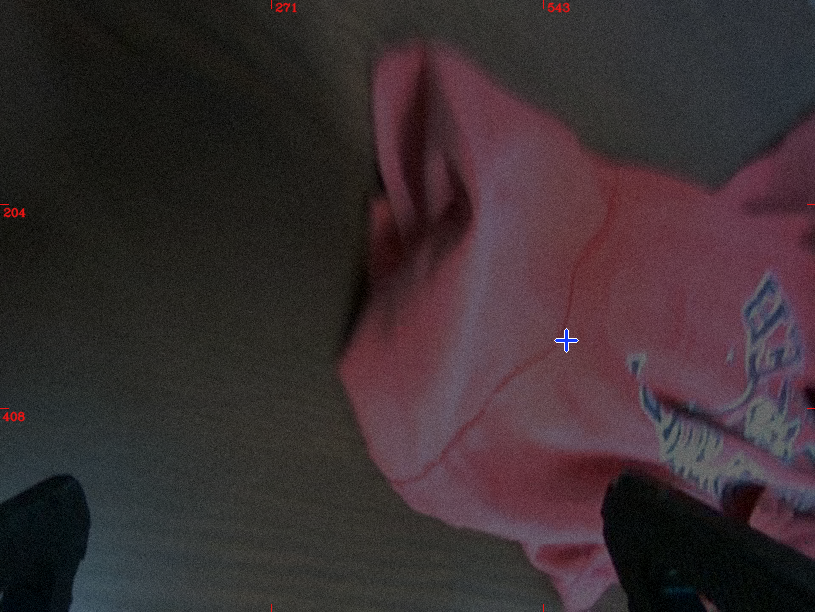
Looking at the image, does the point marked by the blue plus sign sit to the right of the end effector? yes
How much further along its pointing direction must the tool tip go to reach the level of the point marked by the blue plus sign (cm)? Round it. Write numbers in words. sixteen centimetres
